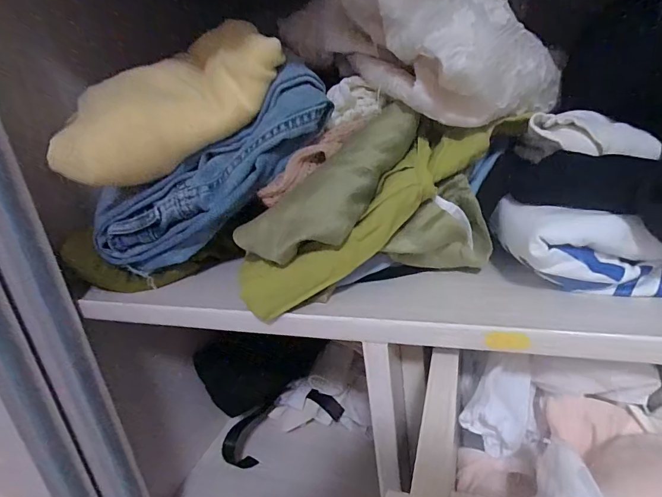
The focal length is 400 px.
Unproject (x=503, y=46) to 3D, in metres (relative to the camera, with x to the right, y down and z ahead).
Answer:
(0.123, -0.144, 0.280)

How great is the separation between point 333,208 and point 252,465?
469 millimetres

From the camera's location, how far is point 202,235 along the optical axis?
0.36 meters

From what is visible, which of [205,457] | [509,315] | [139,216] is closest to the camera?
[509,315]

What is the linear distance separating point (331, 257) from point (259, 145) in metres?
0.11

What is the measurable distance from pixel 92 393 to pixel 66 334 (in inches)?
2.58

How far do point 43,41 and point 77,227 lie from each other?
0.19 meters

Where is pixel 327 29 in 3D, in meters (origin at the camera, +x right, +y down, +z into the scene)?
(-0.003, -0.196, 0.358)

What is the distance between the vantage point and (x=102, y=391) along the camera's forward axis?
1.273 ft

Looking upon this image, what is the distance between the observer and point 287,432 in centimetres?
62.5

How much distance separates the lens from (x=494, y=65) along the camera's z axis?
0.916 ft

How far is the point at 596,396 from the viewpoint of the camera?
28.1 cm

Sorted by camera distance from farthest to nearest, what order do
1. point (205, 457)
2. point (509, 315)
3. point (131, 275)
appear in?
point (205, 457) > point (131, 275) > point (509, 315)

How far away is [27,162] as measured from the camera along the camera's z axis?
33.3 centimetres

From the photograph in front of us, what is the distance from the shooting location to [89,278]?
37.8 cm

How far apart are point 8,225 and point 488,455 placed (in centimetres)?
39.3

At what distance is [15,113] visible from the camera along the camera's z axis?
33.5cm

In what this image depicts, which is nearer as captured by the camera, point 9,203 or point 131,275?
point 9,203

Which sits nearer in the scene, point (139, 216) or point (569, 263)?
point (569, 263)

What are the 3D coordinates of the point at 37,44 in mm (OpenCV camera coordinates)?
(-274, -191, 383)

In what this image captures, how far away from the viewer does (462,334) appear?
0.885 ft

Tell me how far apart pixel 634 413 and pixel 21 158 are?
49.9 cm

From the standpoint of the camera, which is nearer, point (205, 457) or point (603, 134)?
point (603, 134)
